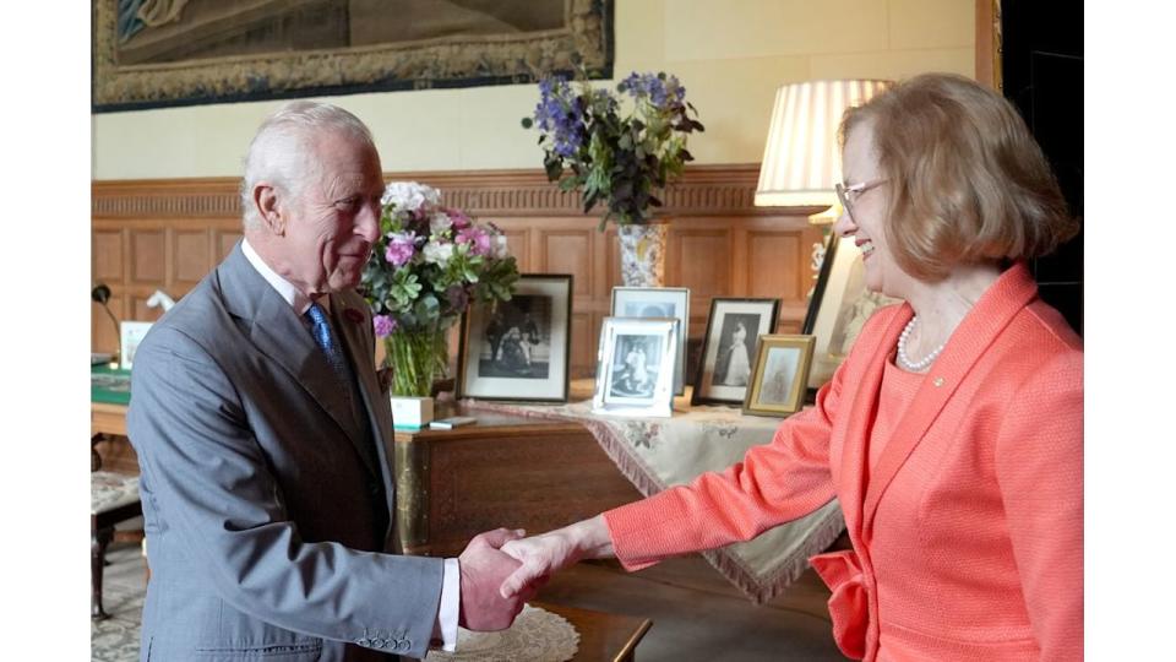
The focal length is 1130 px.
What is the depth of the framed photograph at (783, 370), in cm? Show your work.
Edge pixels: (786, 334), (770, 416)
Physical span ≈ 26.2 cm
Span in pixels = √((786 - 770)² + (416 - 334)²) = 84 px
Distance = focal length · physical span / span in pixels = 1130 · 26.2 / 84 = 352.5 cm
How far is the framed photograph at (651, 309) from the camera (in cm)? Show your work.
Edge pixels: (676, 287), (676, 395)
Physical span ≈ 37.4 cm
Span in pixels = 395 - 287 = 108 px
Distance = focal length · physical span / span in pixels = 1130 · 37.4 / 108 = 391.3 cm
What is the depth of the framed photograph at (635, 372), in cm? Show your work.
Edge pixels: (635, 318), (635, 416)
Physical span ≈ 31.0 cm
Span in pixels = 416 - 318 = 98 px
Distance = focal length · physical span / span in pixels = 1130 · 31.0 / 98 = 357.4 cm
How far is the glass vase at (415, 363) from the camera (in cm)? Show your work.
Edge pixels: (415, 330), (415, 397)
Physical span ≈ 20.7 cm
Span in pixels = 397 - 330 = 67 px
Distance = focal length · physical span / span in pixels = 1130 · 20.7 / 67 = 349.1 cm
